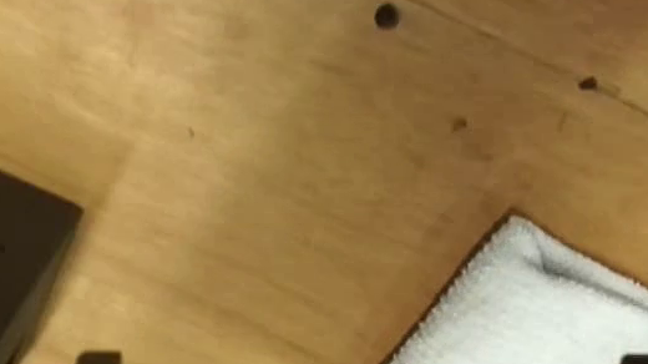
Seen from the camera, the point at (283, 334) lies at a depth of 378 millimeters.
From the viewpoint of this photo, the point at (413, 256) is 372 millimeters away.
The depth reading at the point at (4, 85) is 343 millimeters.
